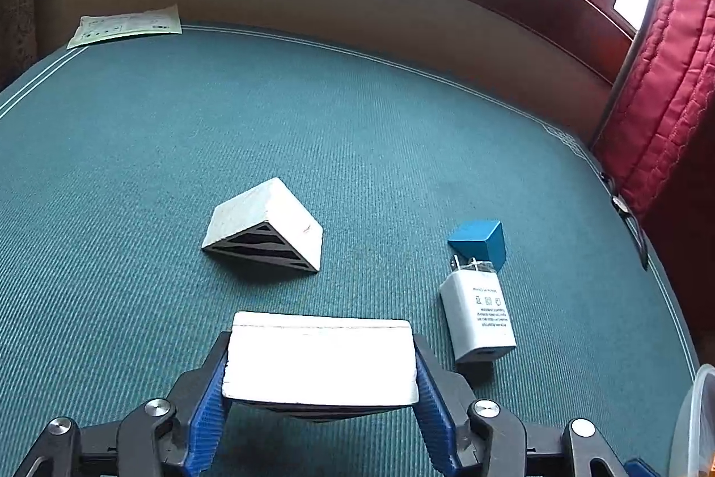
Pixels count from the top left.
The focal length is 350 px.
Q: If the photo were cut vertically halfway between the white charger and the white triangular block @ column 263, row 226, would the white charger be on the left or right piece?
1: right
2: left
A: 1
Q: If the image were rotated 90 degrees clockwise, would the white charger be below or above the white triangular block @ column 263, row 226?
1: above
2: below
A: 2
